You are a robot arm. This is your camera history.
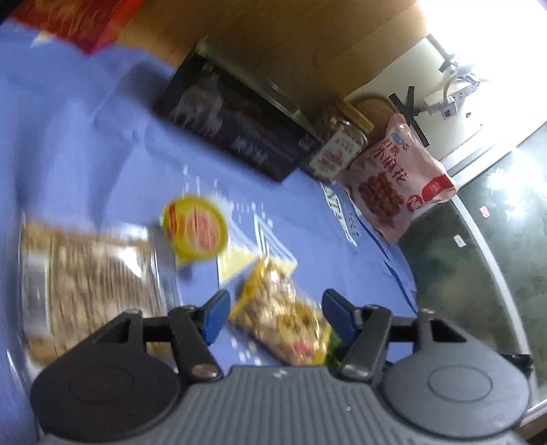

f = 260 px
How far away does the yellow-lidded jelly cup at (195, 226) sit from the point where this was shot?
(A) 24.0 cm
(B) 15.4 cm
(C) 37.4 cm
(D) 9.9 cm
B
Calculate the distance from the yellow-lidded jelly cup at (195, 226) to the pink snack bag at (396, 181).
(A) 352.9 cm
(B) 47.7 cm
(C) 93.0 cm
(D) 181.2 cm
B
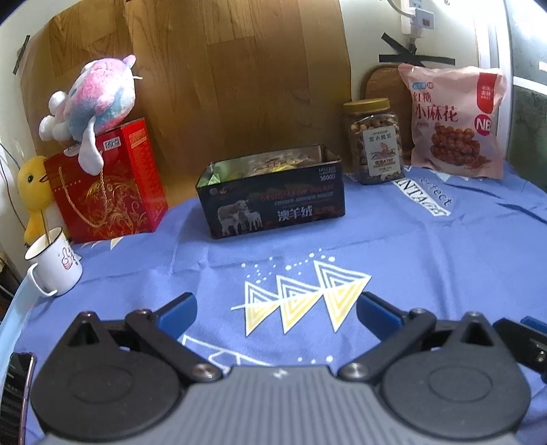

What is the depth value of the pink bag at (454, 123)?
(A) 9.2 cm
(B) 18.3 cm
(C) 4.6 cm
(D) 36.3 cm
D
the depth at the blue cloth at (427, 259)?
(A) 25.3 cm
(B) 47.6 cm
A
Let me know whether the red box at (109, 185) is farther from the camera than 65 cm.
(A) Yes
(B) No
B
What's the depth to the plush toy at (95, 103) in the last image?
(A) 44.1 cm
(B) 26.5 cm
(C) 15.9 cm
B
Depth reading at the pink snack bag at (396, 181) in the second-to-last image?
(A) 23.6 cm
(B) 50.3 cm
B
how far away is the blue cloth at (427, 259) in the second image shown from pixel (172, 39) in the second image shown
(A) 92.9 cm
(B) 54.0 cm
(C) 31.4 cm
B
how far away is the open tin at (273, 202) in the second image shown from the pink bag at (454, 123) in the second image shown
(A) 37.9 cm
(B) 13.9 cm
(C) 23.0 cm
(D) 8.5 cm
A
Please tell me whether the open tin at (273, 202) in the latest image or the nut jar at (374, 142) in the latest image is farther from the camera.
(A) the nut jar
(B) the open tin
A
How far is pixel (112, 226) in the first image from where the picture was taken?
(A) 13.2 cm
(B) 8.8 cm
A
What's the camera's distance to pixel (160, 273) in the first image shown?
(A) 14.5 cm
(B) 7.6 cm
A
